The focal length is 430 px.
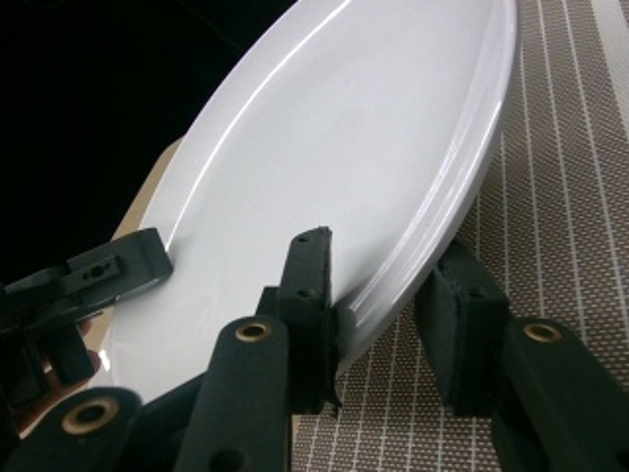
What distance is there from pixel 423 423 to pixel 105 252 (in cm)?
15.5

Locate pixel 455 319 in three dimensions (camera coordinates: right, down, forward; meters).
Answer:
(0.024, 0.014, 0.072)

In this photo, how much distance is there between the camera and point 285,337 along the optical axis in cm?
6.8

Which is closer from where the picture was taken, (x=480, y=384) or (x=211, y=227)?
(x=480, y=384)

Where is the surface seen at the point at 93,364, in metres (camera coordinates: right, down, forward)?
(-0.109, 0.063, 0.215)

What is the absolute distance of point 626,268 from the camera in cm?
14.0

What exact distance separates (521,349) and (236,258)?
0.139 m

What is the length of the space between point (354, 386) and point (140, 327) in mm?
100

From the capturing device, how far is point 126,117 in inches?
61.53

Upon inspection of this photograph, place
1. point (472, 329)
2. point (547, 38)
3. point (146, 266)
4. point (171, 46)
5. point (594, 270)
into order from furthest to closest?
point (171, 46), point (547, 38), point (146, 266), point (594, 270), point (472, 329)

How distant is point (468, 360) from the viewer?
0.237ft

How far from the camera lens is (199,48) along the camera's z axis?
5.970ft

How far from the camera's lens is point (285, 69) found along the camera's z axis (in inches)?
8.70

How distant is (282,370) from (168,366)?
12.5cm

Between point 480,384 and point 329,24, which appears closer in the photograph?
point 480,384

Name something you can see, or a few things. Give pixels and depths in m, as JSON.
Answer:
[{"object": "plate", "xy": [315, 148], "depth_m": 0.180}, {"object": "placemat", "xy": [612, 197], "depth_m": 0.156}]

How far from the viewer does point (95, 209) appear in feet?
4.635

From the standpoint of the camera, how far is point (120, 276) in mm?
196
